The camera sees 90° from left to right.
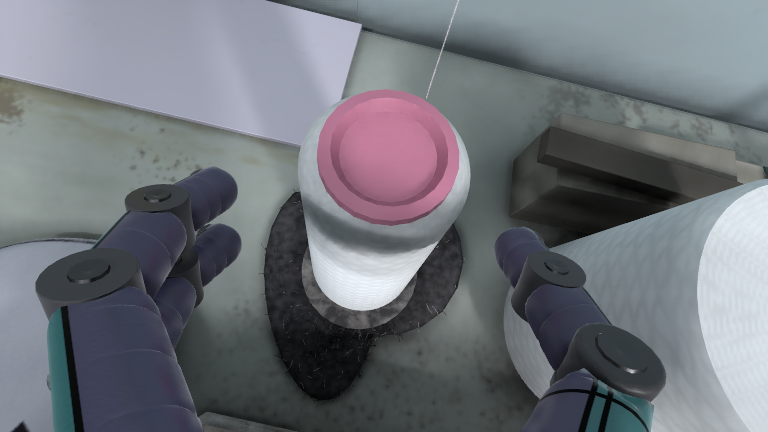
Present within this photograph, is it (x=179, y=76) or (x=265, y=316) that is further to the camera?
(x=179, y=76)

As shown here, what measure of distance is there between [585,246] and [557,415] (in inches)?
7.67

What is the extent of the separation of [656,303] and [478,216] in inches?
7.82

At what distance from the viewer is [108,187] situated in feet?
1.046

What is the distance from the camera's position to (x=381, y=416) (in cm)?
29.1

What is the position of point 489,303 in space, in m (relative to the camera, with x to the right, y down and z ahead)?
(0.088, 0.073, 0.322)

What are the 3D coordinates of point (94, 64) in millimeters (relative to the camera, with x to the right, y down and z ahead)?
(-257, -134, 341)

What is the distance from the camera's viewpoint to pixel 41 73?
1.097 ft

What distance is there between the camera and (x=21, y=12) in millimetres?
349

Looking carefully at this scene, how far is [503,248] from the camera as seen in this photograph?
0.092 meters

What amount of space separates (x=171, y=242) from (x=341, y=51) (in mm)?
344

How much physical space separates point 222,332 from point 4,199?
0.207 m

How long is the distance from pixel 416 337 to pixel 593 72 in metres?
0.319

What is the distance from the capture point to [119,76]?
1.117 feet

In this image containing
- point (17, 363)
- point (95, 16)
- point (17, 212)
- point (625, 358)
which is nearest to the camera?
point (625, 358)

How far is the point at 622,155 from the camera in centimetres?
25.8

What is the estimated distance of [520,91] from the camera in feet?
1.257

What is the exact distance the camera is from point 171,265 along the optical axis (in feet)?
0.221

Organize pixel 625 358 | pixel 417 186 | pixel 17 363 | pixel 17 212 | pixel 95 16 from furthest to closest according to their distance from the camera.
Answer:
pixel 95 16, pixel 17 212, pixel 17 363, pixel 417 186, pixel 625 358

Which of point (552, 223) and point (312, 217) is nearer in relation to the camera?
point (312, 217)

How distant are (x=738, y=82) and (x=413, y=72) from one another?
308 millimetres

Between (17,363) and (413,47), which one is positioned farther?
(413,47)

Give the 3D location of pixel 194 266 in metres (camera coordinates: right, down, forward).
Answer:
(-0.039, 0.010, 0.080)
